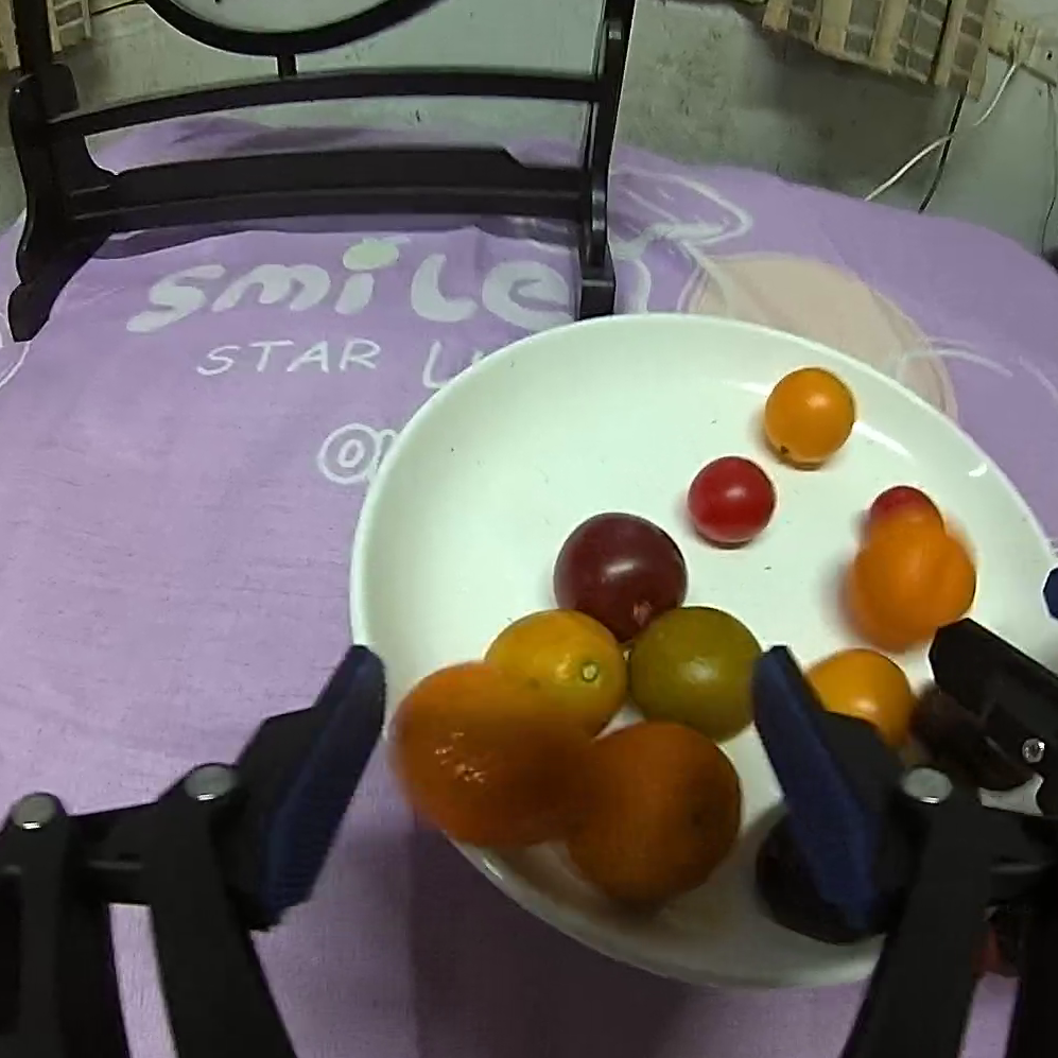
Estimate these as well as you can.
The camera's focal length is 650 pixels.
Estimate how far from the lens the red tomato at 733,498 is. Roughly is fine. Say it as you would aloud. twenty-one centimetres
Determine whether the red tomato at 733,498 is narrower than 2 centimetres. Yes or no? no
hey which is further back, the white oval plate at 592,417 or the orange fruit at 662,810 the white oval plate
